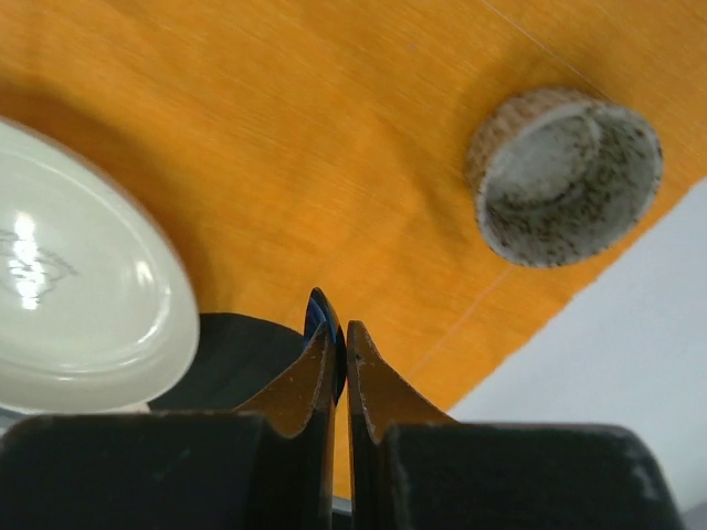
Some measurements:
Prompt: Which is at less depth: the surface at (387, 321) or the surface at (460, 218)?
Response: The surface at (460, 218)

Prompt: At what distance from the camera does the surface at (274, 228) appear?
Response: 21.9cm

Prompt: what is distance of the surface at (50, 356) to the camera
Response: 27.1cm

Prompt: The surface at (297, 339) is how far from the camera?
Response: 26.8cm

